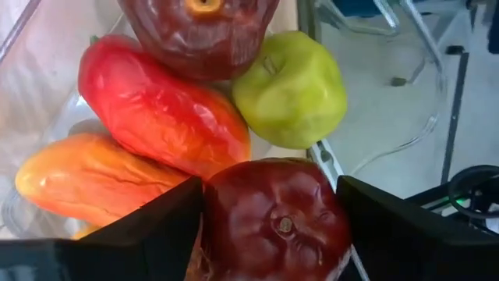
> How far into the scene is the dark red apple at [277, 222], counting from the camera? (in cm)
8.3 cm.
> Quick sanity check: is the green apple at [292, 89] closer than 3.6 cm to the end effector tips? Yes or no?
No.
> How far would my fingertips travel in a straight line to get to the dark red fruit? (in cm)
7.5 cm.
> In this image, how far are the gripper's fingertips from the red mango? (in cm)
7.1 cm.
